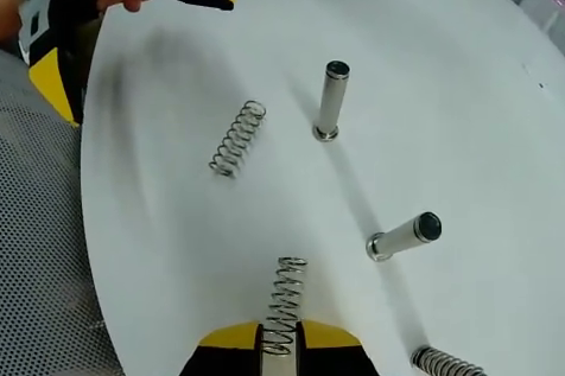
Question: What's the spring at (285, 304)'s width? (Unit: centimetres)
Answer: 1.6 centimetres.

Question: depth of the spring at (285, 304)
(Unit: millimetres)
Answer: 129 millimetres.

